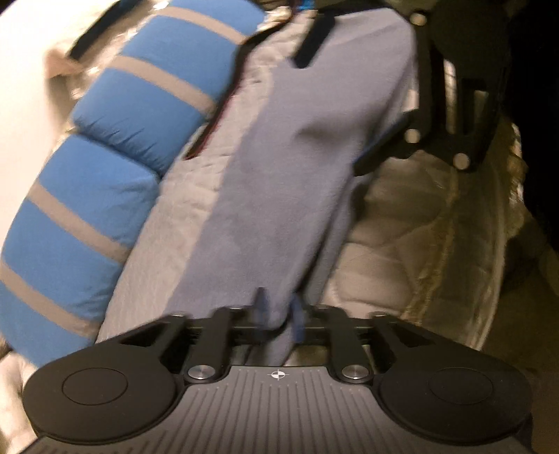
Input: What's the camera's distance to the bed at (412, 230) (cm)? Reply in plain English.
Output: The distance between the lens and the bed at (412, 230) is 14.4 cm.
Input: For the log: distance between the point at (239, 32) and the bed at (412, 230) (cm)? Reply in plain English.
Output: The bed at (412, 230) lies at a distance from the point at (239, 32) of about 68.3 cm.
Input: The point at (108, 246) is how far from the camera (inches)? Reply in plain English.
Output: The depth of the point at (108, 246) is 19.2 in.
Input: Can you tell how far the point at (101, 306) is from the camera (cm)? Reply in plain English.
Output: The point at (101, 306) sits 48.4 cm from the camera.
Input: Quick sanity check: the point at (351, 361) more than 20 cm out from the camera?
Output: no
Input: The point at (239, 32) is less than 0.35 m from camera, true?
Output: no
